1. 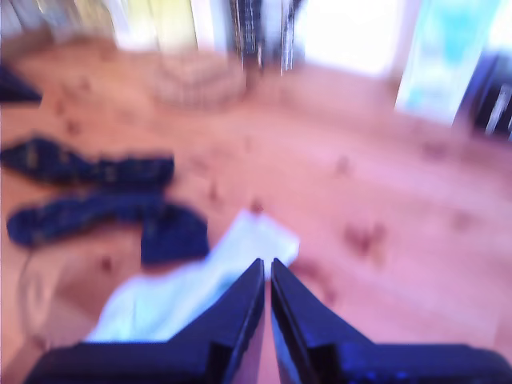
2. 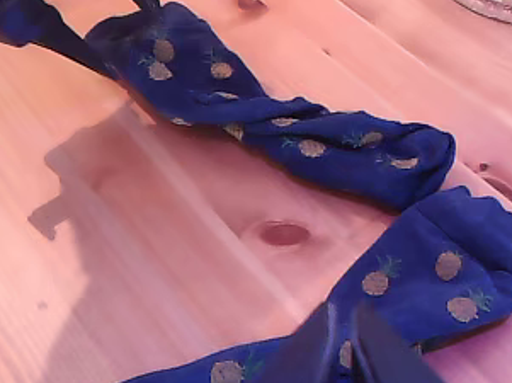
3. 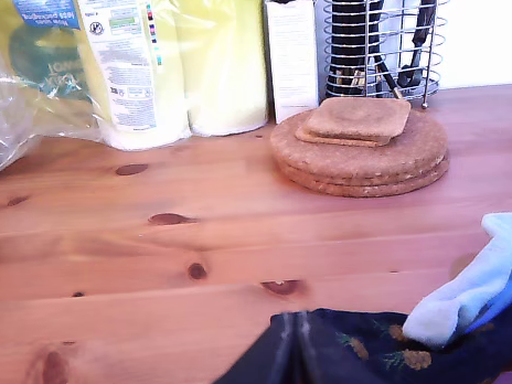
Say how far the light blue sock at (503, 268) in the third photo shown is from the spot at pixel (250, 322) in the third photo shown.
That's roughly 0.155 m.
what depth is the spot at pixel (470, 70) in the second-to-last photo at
Maybe 0.515 m.
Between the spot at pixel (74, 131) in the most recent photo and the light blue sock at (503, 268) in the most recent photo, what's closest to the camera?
The light blue sock at (503, 268) in the most recent photo is in front.
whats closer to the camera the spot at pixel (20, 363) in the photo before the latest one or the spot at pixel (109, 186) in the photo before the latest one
the spot at pixel (20, 363) in the photo before the latest one
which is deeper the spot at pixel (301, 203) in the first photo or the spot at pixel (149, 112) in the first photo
The spot at pixel (149, 112) in the first photo is the more distant one.
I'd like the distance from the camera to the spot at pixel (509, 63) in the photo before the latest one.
Looks like 0.516 m.
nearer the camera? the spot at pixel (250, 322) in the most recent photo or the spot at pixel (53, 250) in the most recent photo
The spot at pixel (250, 322) in the most recent photo, by the look of it.
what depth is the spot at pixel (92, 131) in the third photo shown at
It's about 0.625 m away.
